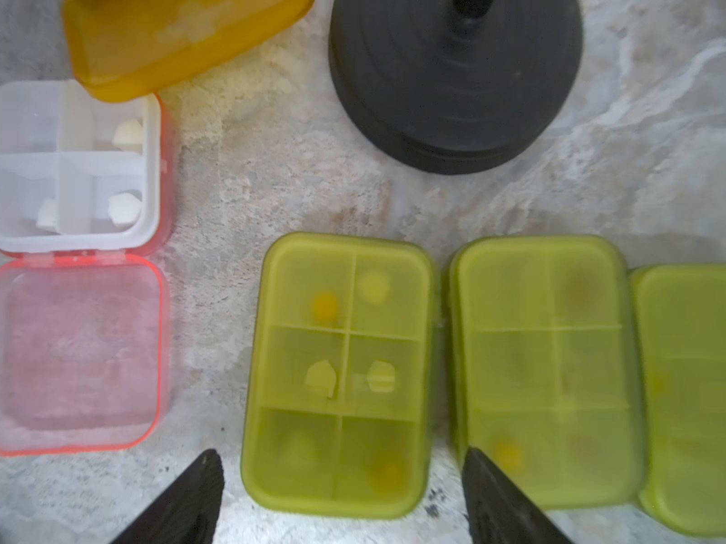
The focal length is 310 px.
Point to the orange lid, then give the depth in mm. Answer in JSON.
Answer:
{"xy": [178, 43], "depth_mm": 123}

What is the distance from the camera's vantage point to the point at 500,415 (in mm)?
119

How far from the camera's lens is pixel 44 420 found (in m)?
0.115

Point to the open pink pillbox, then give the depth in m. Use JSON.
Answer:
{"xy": [71, 352], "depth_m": 0.121}

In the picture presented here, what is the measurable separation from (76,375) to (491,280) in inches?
7.09

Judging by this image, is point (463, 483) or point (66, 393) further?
point (66, 393)

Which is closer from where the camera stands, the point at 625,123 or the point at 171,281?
the point at 171,281

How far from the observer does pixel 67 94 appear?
12.1 centimetres

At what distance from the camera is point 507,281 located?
0.427 ft

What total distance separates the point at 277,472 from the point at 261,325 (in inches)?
1.98

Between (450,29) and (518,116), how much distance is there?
0.048 metres

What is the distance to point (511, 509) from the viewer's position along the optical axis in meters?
0.070

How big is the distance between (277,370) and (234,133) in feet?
0.347

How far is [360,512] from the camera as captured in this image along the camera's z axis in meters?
0.110

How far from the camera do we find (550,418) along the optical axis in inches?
4.77

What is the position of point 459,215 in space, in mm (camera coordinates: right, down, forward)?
(45, -25, 152)

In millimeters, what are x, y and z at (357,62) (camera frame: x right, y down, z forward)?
(-3, -84, 136)

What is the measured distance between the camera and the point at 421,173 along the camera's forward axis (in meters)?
0.153
